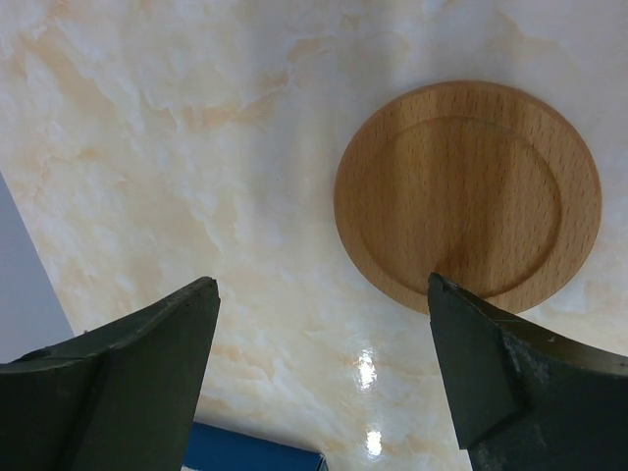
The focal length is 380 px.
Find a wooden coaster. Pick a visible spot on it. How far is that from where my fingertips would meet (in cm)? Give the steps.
Where the fingertips would meet: pixel (321, 285), depth ≈ 14.9 cm
Wooden coaster: pixel (467, 182), depth ≈ 13.2 cm
Forward = object depth - fingertip depth = 13.2 - 14.9 = -1.7 cm
Right of the fingertips ≈ 5.0 cm
Down from the fingertips ≈ -3.8 cm
Distance = √(forward² + right² + down²) = √((-1.7)² + 5.0² + (-3.8)²) = 6.5 cm
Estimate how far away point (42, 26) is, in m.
0.187
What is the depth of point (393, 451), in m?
0.211
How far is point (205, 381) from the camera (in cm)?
26.0
